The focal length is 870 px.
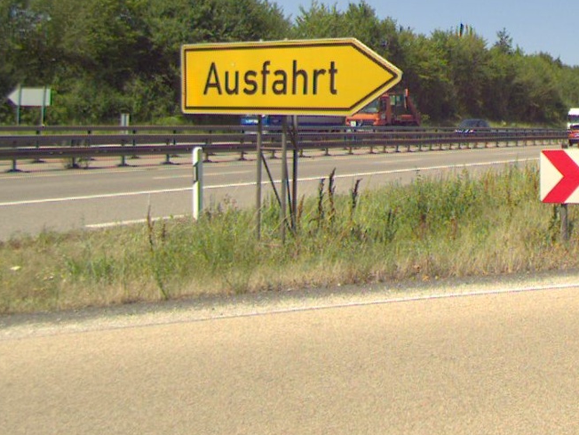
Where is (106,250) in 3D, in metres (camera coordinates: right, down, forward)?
(-1.90, 0.31, 9.76)

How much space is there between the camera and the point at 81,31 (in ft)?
223

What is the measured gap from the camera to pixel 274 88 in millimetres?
9320

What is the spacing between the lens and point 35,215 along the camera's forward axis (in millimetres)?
12463

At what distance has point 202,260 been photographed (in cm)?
923

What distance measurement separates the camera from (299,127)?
3686cm

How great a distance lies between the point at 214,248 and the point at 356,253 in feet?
8.01

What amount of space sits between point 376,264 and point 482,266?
908mm

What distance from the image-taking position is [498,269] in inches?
267

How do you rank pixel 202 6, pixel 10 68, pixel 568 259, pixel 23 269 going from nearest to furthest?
pixel 568 259, pixel 23 269, pixel 10 68, pixel 202 6

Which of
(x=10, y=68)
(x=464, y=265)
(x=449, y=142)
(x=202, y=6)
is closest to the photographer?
(x=464, y=265)

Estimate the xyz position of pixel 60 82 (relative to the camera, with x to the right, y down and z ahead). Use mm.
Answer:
(-16821, -9866, 67971)

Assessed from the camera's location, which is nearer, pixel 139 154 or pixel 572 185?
pixel 572 185

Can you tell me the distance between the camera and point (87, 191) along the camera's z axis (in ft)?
52.8

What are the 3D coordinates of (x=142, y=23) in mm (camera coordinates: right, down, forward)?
(-11649, -15052, 71809)

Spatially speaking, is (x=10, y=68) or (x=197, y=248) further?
(x=10, y=68)

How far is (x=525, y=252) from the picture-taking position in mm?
7593

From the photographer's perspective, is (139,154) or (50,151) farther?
(139,154)

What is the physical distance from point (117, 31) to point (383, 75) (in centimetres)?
6455

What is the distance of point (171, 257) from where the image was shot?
9.32 m

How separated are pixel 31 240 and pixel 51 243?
0.24 m

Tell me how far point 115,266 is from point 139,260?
247mm

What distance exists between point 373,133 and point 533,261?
3418 cm
